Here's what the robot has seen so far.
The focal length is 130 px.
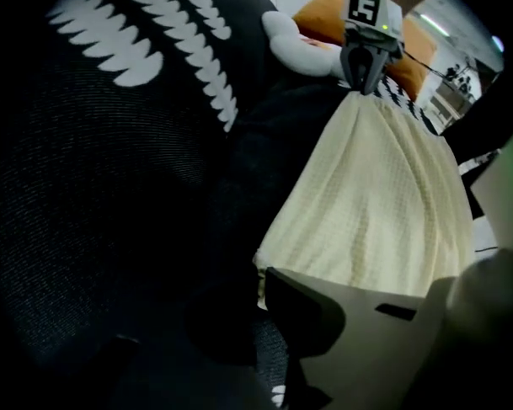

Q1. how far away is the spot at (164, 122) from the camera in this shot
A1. About 81 mm.

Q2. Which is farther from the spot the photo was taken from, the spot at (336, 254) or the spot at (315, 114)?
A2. The spot at (315, 114).

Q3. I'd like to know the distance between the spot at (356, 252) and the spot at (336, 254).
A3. About 25 mm.

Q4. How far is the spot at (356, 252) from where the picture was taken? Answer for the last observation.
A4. About 108 mm.

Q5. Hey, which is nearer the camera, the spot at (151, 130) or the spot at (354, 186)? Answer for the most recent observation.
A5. The spot at (151, 130).

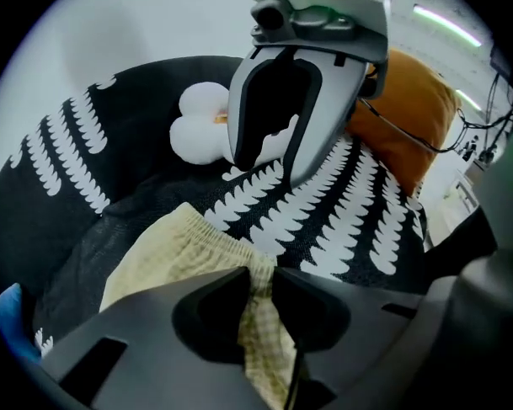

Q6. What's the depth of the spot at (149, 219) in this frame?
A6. About 156 mm.

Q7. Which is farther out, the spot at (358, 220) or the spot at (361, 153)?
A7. The spot at (361, 153).

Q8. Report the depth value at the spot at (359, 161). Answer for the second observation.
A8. About 204 mm.

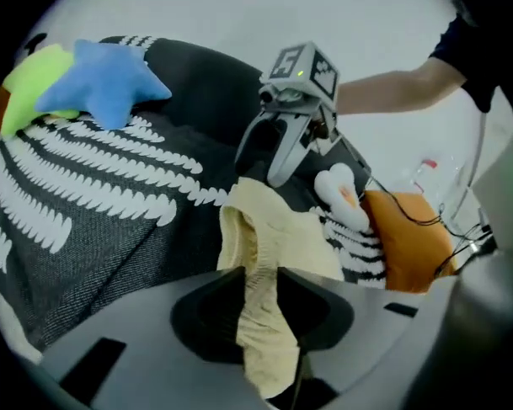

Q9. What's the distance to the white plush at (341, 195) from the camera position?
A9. About 435 mm.

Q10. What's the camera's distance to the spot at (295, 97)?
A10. About 121 mm.

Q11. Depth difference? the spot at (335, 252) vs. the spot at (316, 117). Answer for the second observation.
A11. About 53 mm.

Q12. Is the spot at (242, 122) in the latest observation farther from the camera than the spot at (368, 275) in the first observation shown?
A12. Yes.

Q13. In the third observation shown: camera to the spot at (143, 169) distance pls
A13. About 165 mm.

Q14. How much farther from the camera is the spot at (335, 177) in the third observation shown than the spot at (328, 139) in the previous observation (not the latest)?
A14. 414 mm.

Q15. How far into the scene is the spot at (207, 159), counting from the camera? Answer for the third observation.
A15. About 288 mm.

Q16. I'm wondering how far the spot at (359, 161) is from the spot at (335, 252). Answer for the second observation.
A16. About 205 mm.

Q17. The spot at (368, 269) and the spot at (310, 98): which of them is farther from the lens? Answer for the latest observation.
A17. The spot at (368, 269).

